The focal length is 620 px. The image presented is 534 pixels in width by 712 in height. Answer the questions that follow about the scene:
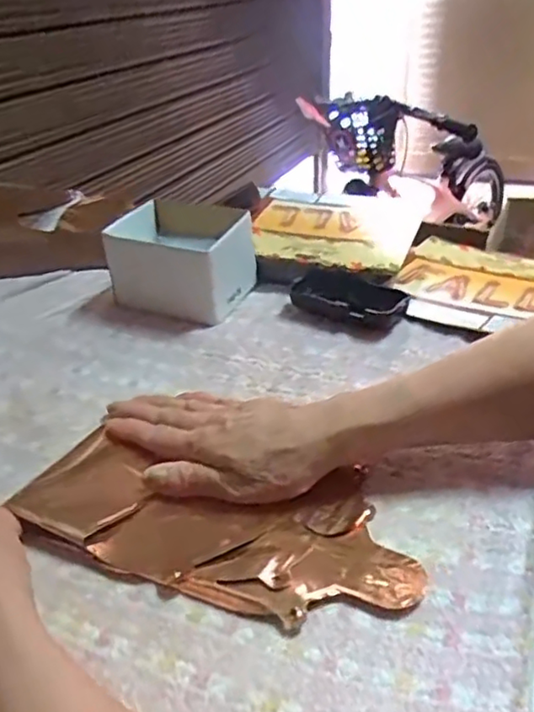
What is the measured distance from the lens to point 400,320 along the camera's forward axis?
0.561m

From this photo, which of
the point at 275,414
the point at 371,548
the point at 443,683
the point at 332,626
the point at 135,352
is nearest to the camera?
the point at 443,683

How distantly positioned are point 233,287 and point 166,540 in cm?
28.7

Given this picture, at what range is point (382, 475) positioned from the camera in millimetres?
415

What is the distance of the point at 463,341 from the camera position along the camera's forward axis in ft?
1.735

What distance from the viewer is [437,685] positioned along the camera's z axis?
0.294 meters

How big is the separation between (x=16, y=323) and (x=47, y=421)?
0.499 ft

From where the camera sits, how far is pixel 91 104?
1.222 m

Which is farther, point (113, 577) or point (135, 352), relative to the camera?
point (135, 352)

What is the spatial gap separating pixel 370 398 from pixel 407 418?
0.029m

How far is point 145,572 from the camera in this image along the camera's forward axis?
1.161 feet

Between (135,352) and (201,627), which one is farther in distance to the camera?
(135,352)

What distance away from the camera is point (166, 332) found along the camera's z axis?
1.903ft

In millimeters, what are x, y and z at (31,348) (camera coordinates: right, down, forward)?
(-208, -7, 559)

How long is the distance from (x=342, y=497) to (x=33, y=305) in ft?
1.241

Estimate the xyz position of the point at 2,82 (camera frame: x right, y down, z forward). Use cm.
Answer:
(-41.2, -42.5, 98.6)

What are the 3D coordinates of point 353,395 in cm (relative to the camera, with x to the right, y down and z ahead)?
(5.7, 2.6, 40.4)

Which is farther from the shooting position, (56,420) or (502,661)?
(56,420)

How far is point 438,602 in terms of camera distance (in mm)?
332

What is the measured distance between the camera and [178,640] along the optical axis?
324mm

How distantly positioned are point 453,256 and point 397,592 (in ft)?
1.388

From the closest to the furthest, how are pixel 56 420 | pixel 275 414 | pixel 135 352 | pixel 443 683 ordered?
pixel 443 683, pixel 275 414, pixel 56 420, pixel 135 352

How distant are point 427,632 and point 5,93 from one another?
40.02 inches
